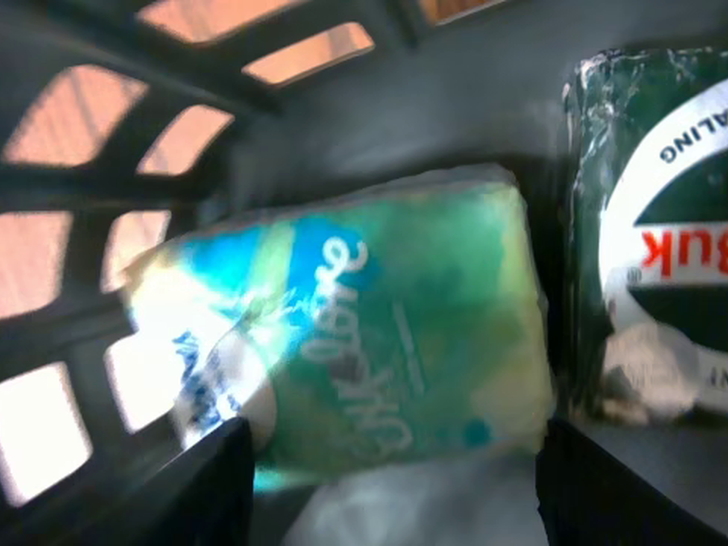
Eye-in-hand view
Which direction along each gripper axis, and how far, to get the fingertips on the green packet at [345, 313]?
Left: 0.3 in, up: 1.1 in, forward: 0.2 in.

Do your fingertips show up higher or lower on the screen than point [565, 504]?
Higher.

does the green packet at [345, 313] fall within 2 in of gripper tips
Yep.

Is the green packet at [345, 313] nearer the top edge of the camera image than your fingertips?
Yep.

